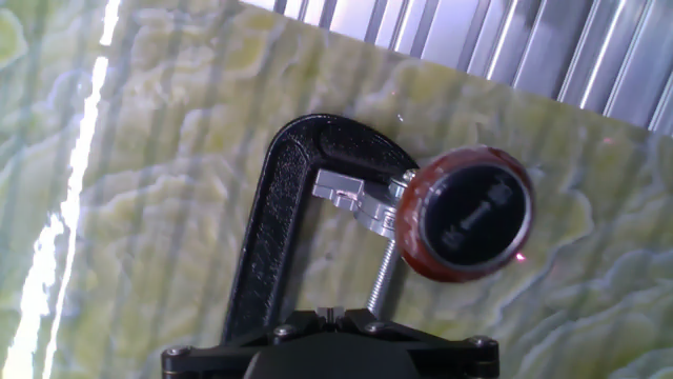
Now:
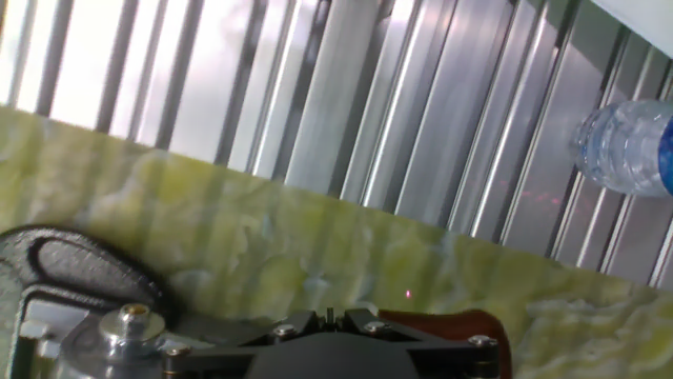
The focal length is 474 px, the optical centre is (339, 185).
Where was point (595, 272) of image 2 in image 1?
out of view
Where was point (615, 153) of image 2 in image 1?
out of view
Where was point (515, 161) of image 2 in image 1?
out of view
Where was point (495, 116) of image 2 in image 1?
out of view
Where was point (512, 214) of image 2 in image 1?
out of view
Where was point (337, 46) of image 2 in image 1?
out of view
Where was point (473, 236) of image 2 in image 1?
out of view
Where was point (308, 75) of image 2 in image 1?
out of view
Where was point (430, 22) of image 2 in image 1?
out of view
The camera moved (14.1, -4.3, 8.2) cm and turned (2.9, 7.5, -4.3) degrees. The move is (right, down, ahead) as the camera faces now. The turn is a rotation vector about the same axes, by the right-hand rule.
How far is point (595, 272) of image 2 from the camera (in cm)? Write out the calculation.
Same point in image 1: out of view, so can't triangulate
Estimated depth ≈ 33.2 cm
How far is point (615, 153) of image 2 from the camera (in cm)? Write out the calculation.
Same point in image 1: out of view, so can't triangulate
Estimated depth ≈ 27.3 cm
